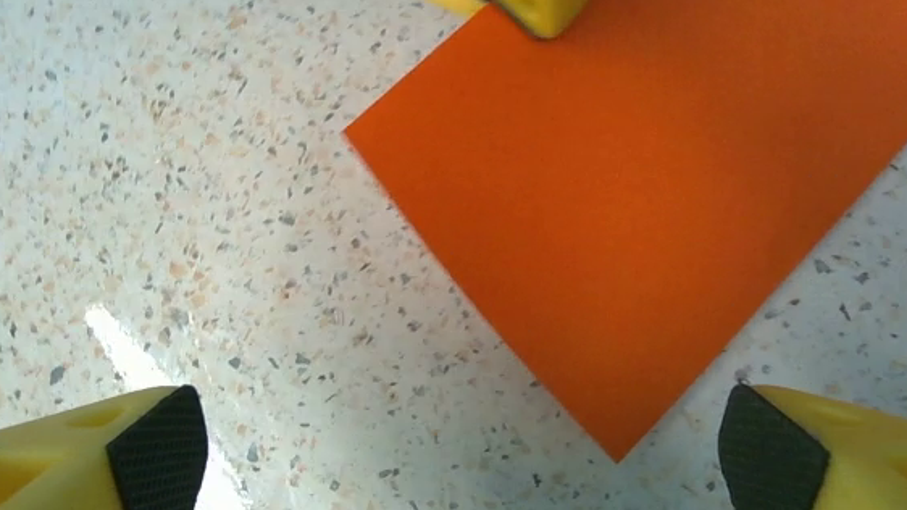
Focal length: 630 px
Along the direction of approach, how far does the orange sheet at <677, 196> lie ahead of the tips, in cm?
6.9 cm
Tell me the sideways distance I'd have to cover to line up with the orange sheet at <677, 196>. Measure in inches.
2.1 in right
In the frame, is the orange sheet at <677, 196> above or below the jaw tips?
above
